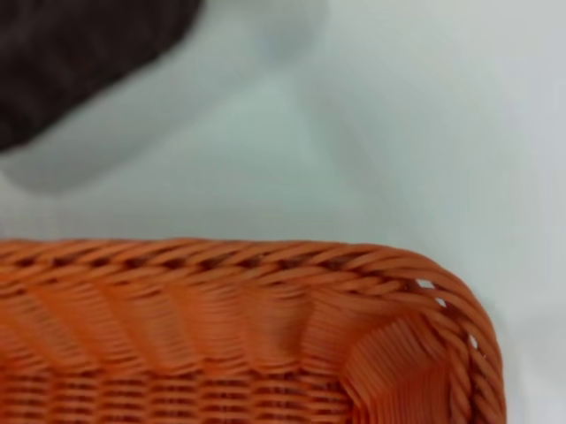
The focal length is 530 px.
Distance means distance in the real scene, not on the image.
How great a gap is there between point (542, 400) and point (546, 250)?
80 millimetres

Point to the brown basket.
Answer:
[80, 53]

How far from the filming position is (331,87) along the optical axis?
31.9 centimetres

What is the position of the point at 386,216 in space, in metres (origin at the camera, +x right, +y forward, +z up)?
(0.055, 0.301, -0.002)

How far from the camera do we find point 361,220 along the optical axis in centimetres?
30.1

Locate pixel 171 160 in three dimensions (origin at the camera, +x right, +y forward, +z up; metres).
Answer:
(-0.068, 0.309, 0.031)

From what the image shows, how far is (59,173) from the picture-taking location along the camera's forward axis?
30.8 cm

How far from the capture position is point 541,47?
323mm

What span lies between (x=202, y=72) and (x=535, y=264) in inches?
8.65

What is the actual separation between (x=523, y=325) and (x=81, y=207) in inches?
9.86

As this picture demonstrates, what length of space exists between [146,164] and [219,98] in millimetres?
58

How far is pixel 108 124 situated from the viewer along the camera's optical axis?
31.3 cm

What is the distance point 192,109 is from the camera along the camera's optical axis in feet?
1.038

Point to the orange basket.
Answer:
(222, 345)

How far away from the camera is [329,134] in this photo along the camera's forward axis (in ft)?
1.023

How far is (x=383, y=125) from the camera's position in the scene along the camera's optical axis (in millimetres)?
313

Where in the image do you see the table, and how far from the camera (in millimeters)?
(398, 132), 312 millimeters
